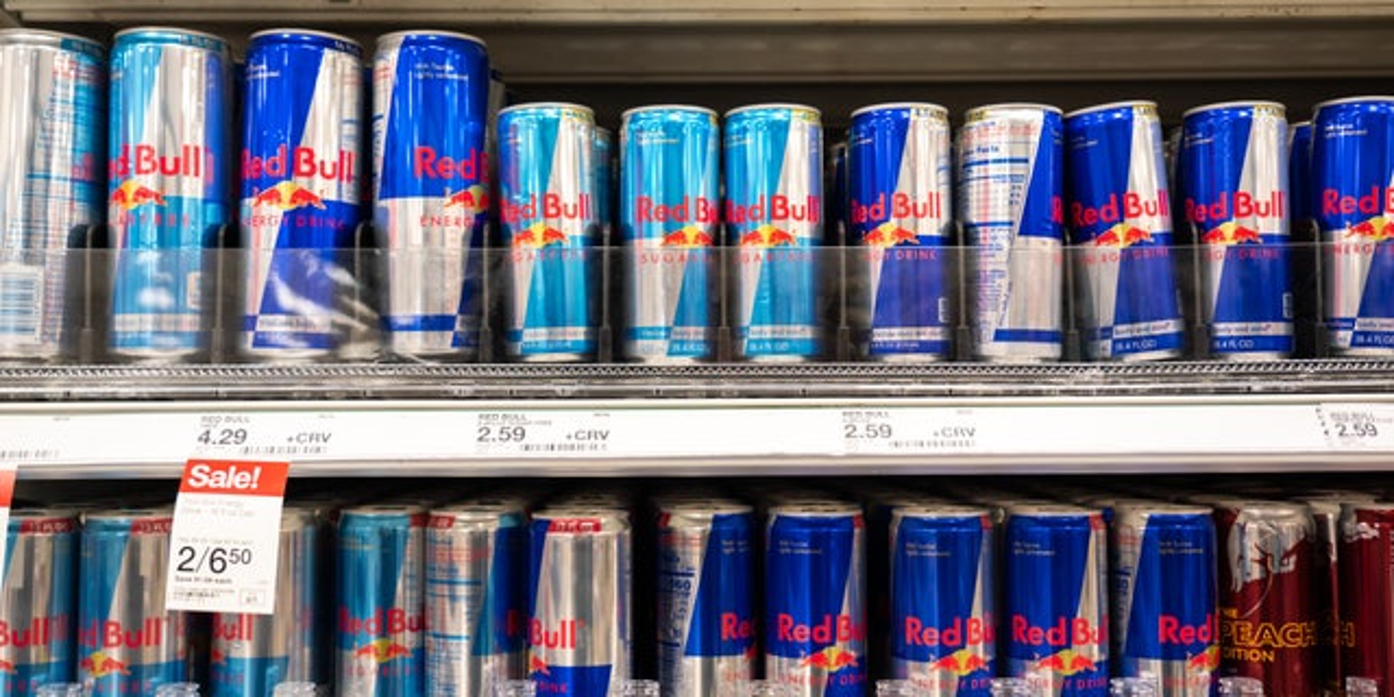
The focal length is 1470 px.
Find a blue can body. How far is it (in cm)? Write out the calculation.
Pixel: (168, 186)
Edges: (160, 356), (173, 29)
Apparent span = sqrt((173 - 160)^2 + (356 - 29)^2) = 327 px
Physical span ≈ 16.6 cm
Distance = focal length * physical span / apparent span = 1470 * 16.6 / 327 = 74.6 cm
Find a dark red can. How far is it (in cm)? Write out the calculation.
Pixel: (1368, 593)
Edges: (1366, 504), (1379, 693)
Apparent span = sqrt((1379 - 1366)^2 + (693 - 504)^2) = 189 px
Physical span ≈ 9.7 cm
Distance = focal length * physical span / apparent span = 1470 * 9.7 / 189 = 75.4 cm
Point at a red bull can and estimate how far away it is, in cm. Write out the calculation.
Pixel: (299, 194)
Edges: (290, 360), (303, 33)
Apparent span = sqrt((303 - 290)^2 + (360 - 33)^2) = 327 px
Physical span ≈ 16.7 cm
Distance = focal length * physical span / apparent span = 1470 * 16.7 / 327 = 75.1 cm
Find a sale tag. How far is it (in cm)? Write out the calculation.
Pixel: (227, 536)
Edges: (212, 610), (240, 462)
Apparent span = sqrt((240 - 212)^2 + (610 - 462)^2) = 151 px
Physical span ≈ 7.3 cm
Distance = focal length * physical span / apparent span = 1470 * 7.3 / 151 = 71.1 cm
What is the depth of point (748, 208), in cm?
75.8
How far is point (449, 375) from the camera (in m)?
0.744
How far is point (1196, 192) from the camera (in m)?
0.770
